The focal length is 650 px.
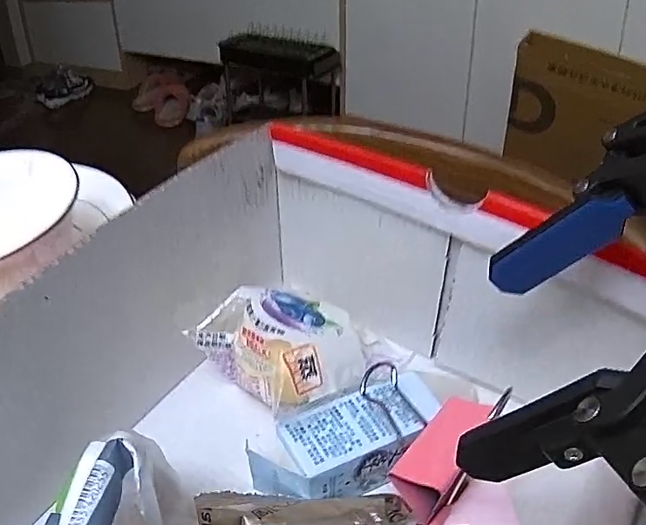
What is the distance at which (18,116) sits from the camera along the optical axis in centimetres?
244.8

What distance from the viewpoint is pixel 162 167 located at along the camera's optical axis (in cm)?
205.9

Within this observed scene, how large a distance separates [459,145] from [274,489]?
30.2cm

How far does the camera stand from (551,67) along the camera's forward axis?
61.25 inches

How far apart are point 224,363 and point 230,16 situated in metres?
2.03

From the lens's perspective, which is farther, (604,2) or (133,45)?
(133,45)

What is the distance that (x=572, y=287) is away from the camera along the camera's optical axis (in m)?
0.27

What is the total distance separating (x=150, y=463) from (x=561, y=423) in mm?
122

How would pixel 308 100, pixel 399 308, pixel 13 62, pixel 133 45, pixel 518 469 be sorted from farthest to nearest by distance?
1. pixel 13 62
2. pixel 133 45
3. pixel 308 100
4. pixel 399 308
5. pixel 518 469

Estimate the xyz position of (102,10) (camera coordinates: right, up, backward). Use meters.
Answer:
(-0.858, 1.049, -2.410)

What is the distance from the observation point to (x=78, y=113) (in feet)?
7.95

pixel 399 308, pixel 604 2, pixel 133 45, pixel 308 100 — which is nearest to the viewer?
pixel 399 308

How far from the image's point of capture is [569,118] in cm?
158.0

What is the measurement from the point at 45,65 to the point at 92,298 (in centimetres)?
290.6

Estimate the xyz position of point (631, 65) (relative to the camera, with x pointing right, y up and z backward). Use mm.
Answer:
(765, 519, -1463)

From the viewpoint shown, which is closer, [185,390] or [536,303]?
[536,303]

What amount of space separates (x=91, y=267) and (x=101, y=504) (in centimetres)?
10.8

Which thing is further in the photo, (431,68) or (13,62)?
(13,62)

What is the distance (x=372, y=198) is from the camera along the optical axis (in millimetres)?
306

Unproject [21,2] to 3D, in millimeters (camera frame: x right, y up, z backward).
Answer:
(-1321, 1241, -2589)

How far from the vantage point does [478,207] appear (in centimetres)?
27.6

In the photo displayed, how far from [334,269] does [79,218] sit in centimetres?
16.3

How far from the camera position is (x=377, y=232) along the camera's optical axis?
31.8 cm
